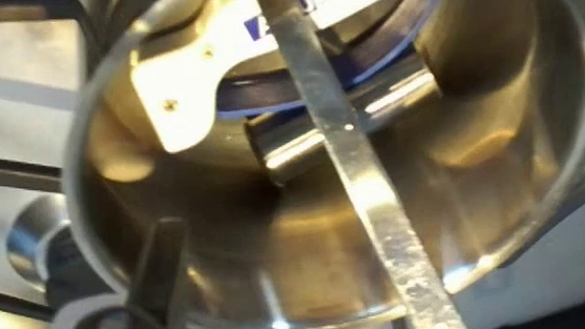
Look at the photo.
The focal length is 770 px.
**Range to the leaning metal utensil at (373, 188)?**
290 millimetres

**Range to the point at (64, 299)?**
464 millimetres

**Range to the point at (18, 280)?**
502 millimetres

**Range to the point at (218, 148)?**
344 millimetres

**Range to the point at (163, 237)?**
143 millimetres

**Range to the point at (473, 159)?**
306 millimetres

